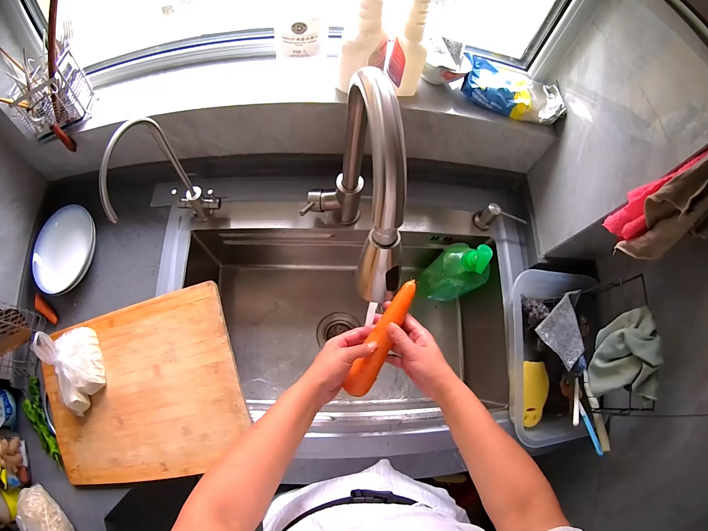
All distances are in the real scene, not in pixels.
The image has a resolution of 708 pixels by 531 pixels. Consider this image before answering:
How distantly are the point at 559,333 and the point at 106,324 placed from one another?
2.772 feet

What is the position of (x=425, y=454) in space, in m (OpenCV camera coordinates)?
(0.128, 0.337, 0.522)

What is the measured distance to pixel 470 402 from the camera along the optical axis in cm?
39.9

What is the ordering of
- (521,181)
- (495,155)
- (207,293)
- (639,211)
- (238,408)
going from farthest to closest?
(521,181) → (495,155) → (207,293) → (238,408) → (639,211)

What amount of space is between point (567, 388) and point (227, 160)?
817mm

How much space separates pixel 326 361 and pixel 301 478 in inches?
9.82

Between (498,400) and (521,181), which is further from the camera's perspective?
(521,181)

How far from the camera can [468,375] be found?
0.76 meters

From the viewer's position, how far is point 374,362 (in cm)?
48.6

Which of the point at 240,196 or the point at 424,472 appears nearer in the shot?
the point at 424,472

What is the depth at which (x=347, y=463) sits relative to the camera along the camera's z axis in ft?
1.67

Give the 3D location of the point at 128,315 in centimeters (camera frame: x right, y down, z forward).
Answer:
(-42.9, 8.8, 52.5)

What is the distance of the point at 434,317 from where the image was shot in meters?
1.06

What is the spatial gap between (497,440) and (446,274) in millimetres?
361

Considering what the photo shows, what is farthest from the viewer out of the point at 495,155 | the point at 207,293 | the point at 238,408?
the point at 495,155

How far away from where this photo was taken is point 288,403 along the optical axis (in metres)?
0.39

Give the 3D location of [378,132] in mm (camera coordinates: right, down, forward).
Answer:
(19, -105, 250)

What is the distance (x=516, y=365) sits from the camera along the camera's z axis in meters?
0.52

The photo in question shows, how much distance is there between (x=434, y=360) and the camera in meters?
0.44

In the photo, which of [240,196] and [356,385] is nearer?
[356,385]

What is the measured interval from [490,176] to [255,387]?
2.382ft

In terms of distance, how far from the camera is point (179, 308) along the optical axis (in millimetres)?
543

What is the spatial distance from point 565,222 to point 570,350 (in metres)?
0.24
